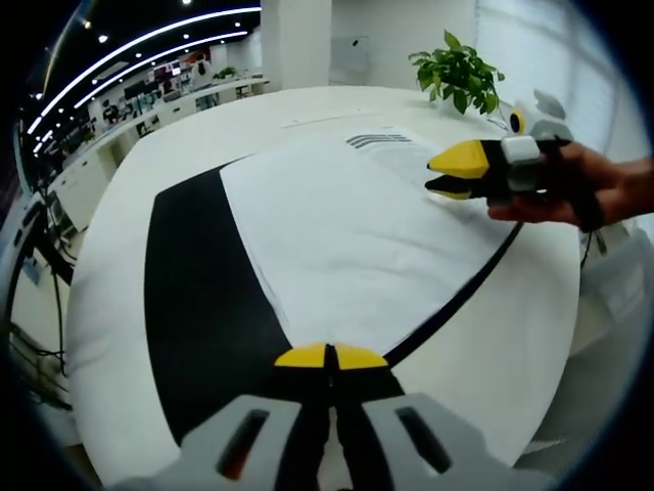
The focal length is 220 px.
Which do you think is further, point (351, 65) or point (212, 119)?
point (351, 65)

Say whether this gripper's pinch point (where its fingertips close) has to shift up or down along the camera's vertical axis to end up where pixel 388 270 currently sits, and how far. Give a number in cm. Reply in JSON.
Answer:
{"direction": "up", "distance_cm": 4.0}

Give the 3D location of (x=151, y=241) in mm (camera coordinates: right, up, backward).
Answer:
(-197, 4, -179)

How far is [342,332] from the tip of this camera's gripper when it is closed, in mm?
12

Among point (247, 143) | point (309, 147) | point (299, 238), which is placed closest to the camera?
point (299, 238)

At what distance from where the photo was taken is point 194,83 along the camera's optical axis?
2.53 m

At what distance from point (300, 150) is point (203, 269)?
0.22 metres

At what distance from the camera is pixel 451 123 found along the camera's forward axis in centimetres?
52.8

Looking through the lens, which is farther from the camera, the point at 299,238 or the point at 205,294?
the point at 299,238

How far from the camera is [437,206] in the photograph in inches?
8.10

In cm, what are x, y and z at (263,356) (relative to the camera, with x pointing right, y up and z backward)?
(-4.1, -7.0, -11.8)

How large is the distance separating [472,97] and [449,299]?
3.148ft

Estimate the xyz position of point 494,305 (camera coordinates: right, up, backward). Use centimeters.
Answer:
(14.0, -5.1, -13.8)

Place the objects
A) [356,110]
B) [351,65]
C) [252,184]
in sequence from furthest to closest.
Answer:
[351,65], [356,110], [252,184]

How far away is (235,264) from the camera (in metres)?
0.16

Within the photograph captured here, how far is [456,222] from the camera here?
190 mm

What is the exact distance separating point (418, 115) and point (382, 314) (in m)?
0.65

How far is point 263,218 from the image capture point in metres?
0.20

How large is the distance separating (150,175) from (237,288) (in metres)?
0.35

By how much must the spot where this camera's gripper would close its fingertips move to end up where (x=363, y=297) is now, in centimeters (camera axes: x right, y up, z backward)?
(2.0, 2.3, -2.7)

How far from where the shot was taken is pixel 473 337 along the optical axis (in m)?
0.12

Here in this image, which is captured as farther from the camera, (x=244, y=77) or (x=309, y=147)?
(x=244, y=77)

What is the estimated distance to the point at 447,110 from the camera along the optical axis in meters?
0.65

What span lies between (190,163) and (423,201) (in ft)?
1.21

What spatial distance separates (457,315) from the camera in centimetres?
13.6

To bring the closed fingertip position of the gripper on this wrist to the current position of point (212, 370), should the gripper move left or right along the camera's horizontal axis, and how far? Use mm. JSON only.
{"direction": "left", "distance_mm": 79}

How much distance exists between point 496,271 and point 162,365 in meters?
0.29
